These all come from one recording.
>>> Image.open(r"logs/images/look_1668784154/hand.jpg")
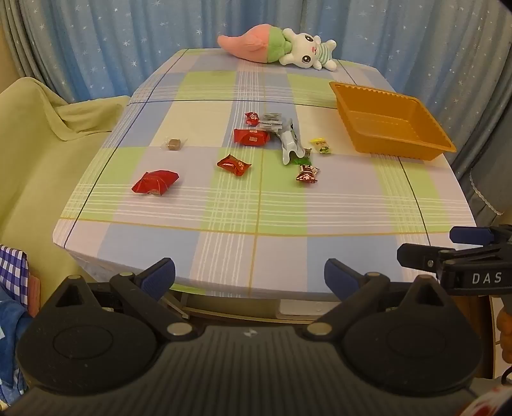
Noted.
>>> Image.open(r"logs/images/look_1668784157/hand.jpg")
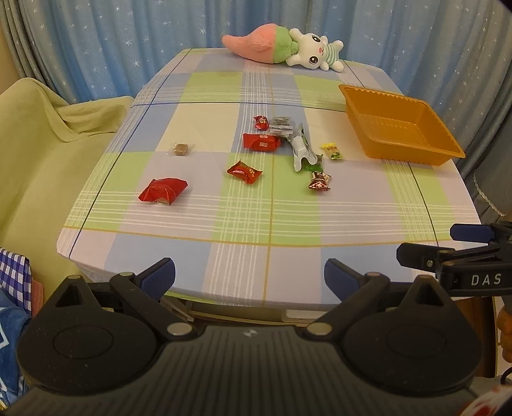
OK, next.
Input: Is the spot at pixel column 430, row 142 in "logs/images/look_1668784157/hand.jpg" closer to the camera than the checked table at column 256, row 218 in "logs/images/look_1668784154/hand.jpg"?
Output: no
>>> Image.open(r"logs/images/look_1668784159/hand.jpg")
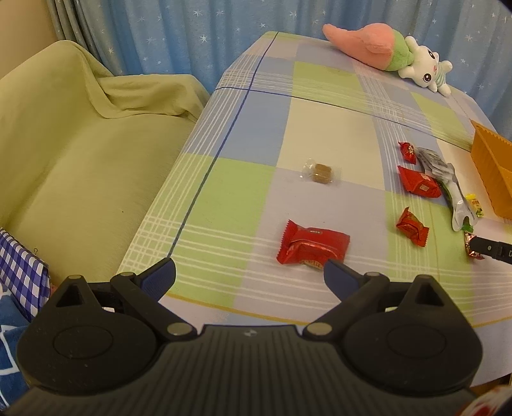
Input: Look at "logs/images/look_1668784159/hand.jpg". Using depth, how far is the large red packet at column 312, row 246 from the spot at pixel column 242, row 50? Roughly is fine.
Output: ~851 millimeters
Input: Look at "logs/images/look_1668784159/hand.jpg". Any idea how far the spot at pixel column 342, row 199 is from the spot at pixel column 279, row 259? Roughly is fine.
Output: ~117 millimeters
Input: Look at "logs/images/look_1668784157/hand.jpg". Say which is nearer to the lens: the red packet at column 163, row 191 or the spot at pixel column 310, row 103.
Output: the red packet at column 163, row 191
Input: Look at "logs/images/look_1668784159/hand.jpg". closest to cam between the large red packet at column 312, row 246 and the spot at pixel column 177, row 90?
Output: the large red packet at column 312, row 246
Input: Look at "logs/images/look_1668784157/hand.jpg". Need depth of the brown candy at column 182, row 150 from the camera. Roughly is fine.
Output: ~413 millimeters
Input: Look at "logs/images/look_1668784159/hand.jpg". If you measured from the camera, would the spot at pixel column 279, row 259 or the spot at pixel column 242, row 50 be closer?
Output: the spot at pixel column 279, row 259
